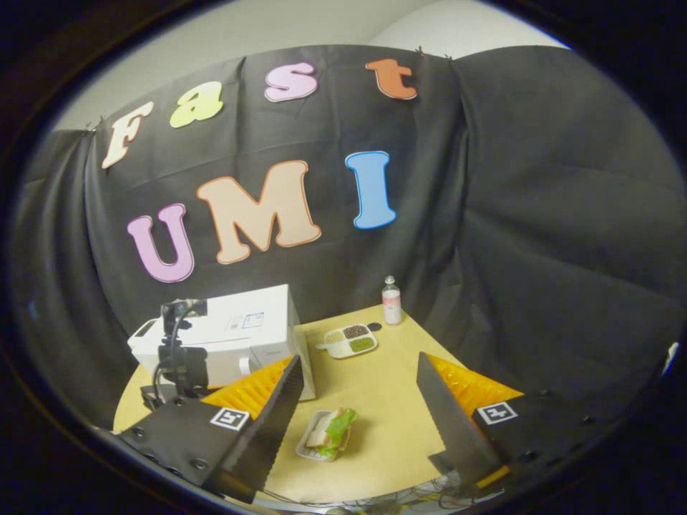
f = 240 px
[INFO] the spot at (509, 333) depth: 0.747 m
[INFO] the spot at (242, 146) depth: 0.622 m
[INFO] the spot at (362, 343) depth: 0.677 m
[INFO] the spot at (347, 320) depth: 0.850 m
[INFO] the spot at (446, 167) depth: 0.813 m
